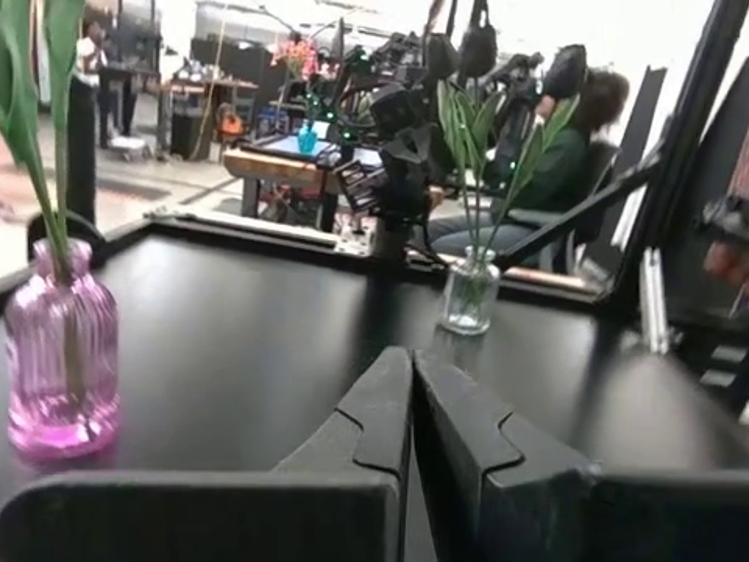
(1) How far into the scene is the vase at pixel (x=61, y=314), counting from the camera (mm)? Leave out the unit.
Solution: 288
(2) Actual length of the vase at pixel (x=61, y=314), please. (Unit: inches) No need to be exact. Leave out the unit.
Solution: 4
